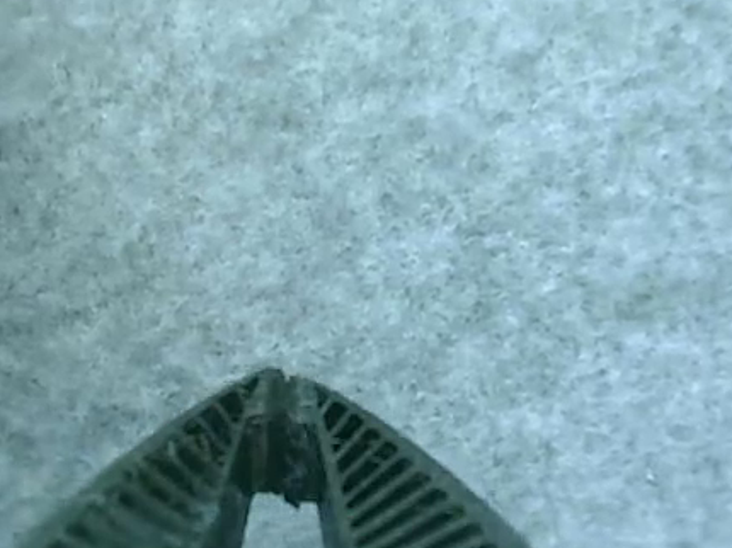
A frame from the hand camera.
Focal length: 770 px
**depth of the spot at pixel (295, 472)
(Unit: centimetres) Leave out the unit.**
11.3

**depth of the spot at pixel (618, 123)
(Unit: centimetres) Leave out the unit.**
15.1

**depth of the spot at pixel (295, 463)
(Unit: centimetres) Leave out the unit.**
11.3

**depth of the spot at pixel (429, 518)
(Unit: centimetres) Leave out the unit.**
9.4

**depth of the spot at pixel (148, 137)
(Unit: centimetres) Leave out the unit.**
15.8

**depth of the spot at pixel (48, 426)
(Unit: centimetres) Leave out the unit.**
14.8

